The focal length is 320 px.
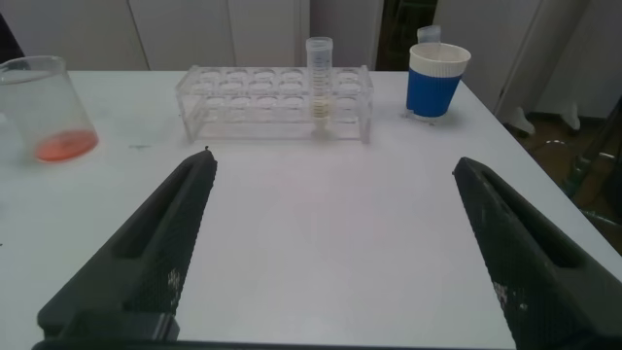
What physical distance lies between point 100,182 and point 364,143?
1.053 ft

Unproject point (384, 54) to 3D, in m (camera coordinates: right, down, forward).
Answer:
(0.630, -1.032, 2.624)

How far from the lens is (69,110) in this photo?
1.207ft

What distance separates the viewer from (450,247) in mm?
285

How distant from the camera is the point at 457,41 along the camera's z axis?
1.441 meters

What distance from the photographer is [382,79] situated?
0.571 meters

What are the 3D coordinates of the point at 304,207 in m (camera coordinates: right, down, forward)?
(-0.004, 0.030, 0.324)

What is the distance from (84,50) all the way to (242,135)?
4.105 ft

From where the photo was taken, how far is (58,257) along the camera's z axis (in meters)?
0.280

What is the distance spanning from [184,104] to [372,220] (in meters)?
0.267

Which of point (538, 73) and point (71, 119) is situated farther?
point (538, 73)

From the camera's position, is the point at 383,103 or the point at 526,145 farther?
the point at 526,145

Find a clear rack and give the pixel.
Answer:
(274,100)

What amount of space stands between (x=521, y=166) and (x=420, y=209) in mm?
158

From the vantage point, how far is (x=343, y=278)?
26.1 centimetres

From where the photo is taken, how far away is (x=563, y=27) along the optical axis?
1.459 metres

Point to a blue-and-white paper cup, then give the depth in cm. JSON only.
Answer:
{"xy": [437, 81], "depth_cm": 41.2}

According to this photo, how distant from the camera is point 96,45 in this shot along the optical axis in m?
1.270

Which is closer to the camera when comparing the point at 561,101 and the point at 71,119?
the point at 71,119
